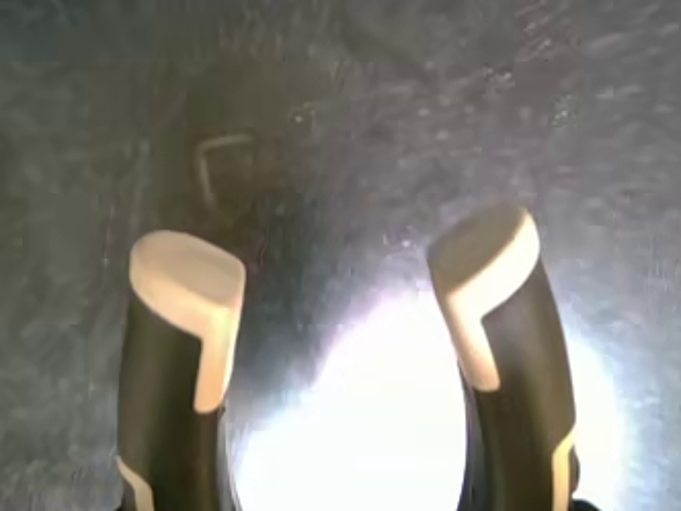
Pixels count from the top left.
- how far apart point (144, 276) and point (284, 458)
Give it in cm. Number only.
= 15.6
- From point (42, 35), how far is point (220, 401)? Give it in cm. Number only.
= 16.9
- What's the z-distance of point (277, 13) from the camera? Give it in cm. Number only.
= 21.2
- Estimate the distance from the camera to point (144, 276). Give it in cm. Number only.
= 8.0
- From the camera's point of view, is point (42, 35) or point (220, 401) farther away?
= point (42, 35)
- If I'm looking through this camera, how far away is point (476, 312)? Give it in cm. Number only.
= 7.7
- For this image, is point (284, 458) less than 9 cm away from the camera?
= No
